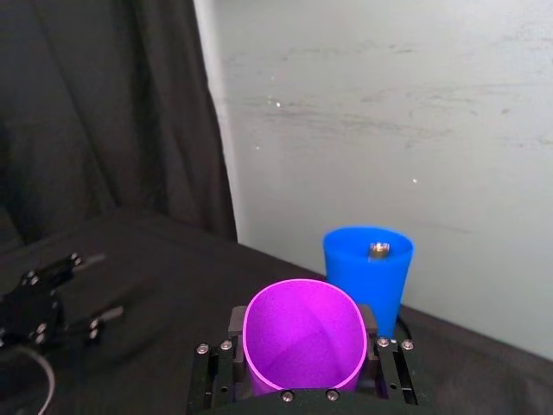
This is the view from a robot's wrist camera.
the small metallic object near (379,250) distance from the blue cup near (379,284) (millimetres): 41
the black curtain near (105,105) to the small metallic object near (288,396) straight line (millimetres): 787
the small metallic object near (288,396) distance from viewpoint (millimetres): 91
